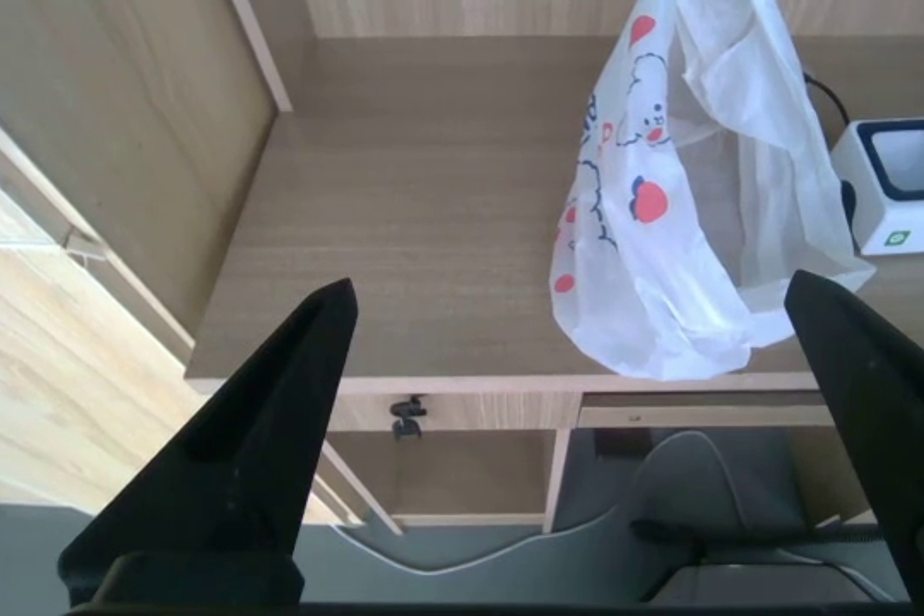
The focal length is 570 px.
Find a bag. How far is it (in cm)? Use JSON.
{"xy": [685, 307], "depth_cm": 37.3}
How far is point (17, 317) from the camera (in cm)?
45.9
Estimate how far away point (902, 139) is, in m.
0.51
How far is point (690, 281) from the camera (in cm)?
36.3
